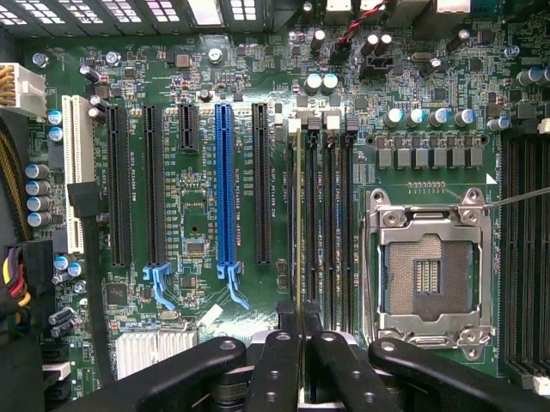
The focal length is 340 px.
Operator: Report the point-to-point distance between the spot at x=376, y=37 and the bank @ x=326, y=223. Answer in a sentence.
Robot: Measured point to point, the spot at x=376, y=37 and the bank @ x=326, y=223 are 10.6 cm apart.
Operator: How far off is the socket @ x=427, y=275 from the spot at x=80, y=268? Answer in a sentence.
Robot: Between the spot at x=80, y=268 and the socket @ x=427, y=275, the distance is 20.0 cm.
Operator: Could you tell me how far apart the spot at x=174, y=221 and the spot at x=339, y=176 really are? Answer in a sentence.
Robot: distance from the spot at x=174, y=221 to the spot at x=339, y=176 is roughly 9.9 cm
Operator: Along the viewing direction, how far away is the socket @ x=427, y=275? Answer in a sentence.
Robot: Relative to the camera, the socket @ x=427, y=275 sits at a depth of 19.6 cm.
